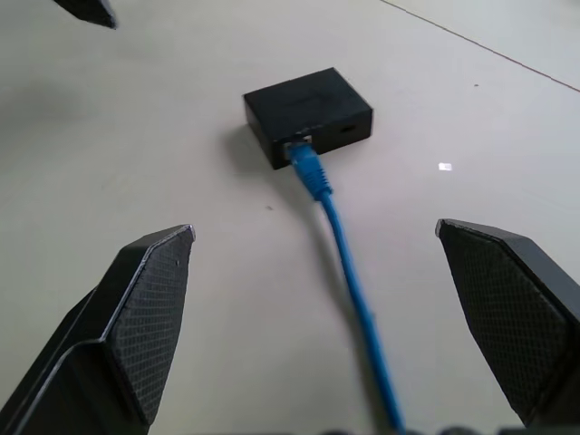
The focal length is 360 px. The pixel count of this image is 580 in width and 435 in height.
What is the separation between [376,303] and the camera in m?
0.130

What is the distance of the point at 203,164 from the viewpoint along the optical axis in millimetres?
185

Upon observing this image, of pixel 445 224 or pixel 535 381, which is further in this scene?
pixel 445 224

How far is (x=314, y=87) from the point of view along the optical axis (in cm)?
19.6

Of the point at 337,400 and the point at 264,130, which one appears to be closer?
the point at 337,400

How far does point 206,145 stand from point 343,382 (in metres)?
0.136

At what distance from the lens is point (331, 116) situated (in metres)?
0.178

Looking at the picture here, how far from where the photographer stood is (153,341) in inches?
2.77

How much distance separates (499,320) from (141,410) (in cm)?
7.2

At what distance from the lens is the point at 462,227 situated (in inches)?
3.51

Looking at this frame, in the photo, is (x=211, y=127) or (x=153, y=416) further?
(x=211, y=127)

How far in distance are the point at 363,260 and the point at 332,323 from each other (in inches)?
1.13

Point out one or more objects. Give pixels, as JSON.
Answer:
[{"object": "blue Ethernet cable", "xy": [340, 235]}]

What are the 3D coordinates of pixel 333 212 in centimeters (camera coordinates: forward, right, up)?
(15.2, 2.1, 0.2)

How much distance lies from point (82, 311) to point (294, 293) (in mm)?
85

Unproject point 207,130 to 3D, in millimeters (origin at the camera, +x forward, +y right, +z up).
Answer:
(201, -43, 49)

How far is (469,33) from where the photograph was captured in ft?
0.771

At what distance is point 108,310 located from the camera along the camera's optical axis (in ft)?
0.199
